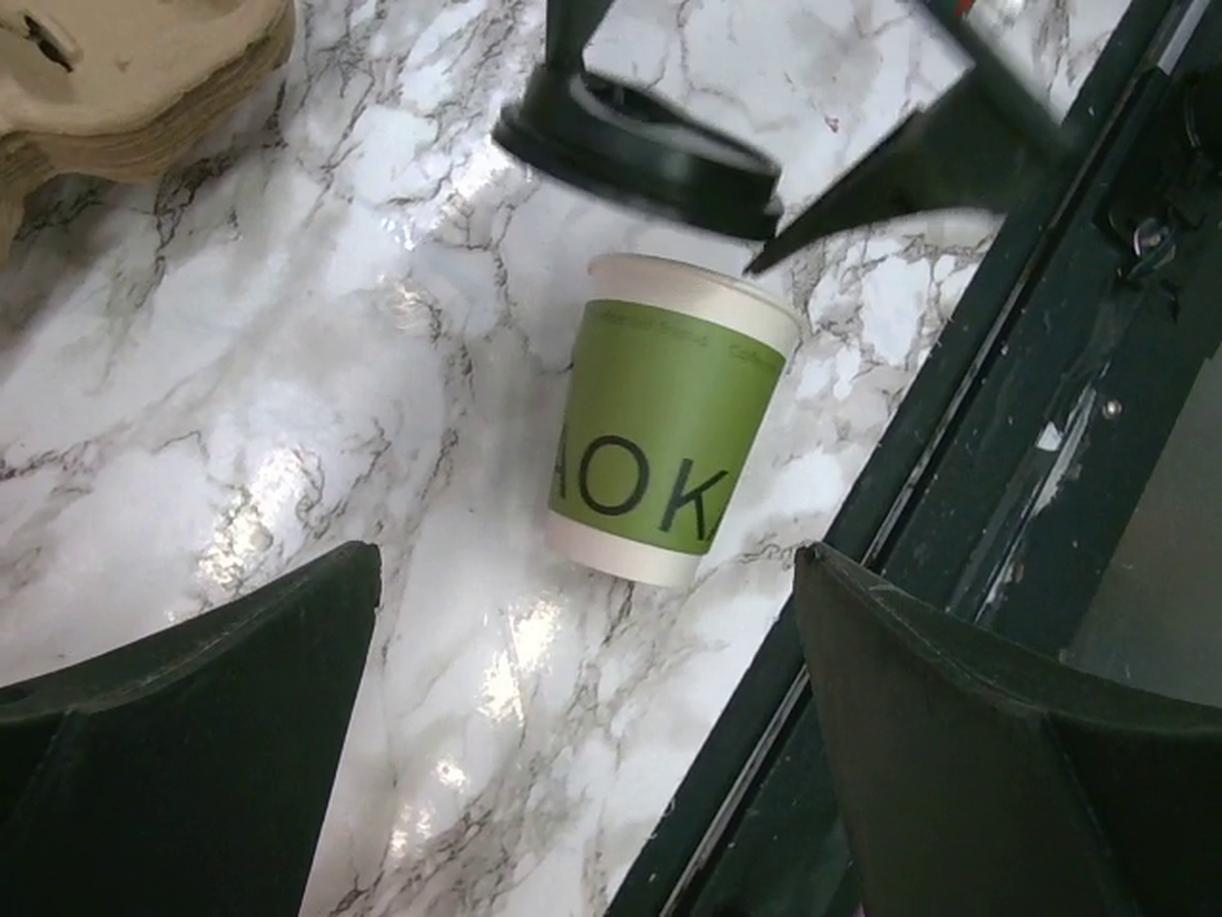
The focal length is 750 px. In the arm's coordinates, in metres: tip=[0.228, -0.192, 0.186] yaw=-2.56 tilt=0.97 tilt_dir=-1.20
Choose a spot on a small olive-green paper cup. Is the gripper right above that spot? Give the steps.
Small olive-green paper cup: at (680, 352)
Spot straight below the gripper: (484, 538)
Offset right in the picture ~ 0.053 m
Offset up in the picture ~ 0.062 m
Picture right, in the arm's axes = (cos(yaw), sin(yaw)) = (cos(-2.56), sin(-2.56)) = (-0.836, -0.549)
Picture up, in the arm's axes = (-sin(yaw), cos(yaw)) = (0.549, -0.836)
Move = offset right * picture right + offset up * picture up = 0.053 * (-0.836, -0.549) + 0.062 * (0.549, -0.836) = (-0.010, -0.081) m
New position = tip + move = (0.228, -0.192) + (-0.010, -0.081) = (0.218, -0.273) m
Distance to move = sqrt((-0.010)**2 + (-0.081)**2) = 0.082 m
Lined up (within 0.02 m)? 0.082 >= 0.02, so no
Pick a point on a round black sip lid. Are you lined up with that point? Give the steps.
Round black sip lid: at (600, 134)
Spot straight below the gripper: (484, 538)
Offset right in the picture ~ 0.012 m
Offset up in the picture ~ 0.104 m
Picture right, in the arm's axes = (cos(yaw), sin(yaw)) = (cos(-2.56), sin(-2.56)) = (-0.836, -0.549)
Picture up, in the arm's axes = (-sin(yaw), cos(yaw)) = (0.549, -0.836)
Move = offset right * picture right + offset up * picture up = 0.012 * (-0.836, -0.549) + 0.104 * (0.549, -0.836) = (0.047, -0.094) m
New position = tip + move = (0.228, -0.192) + (0.047, -0.094) = (0.275, -0.286) m
Distance to move = sqrt(0.047**2 + (-0.094)**2) = 0.105 m
Lined up (within 0.02 m)? 0.105 >= 0.02, so no
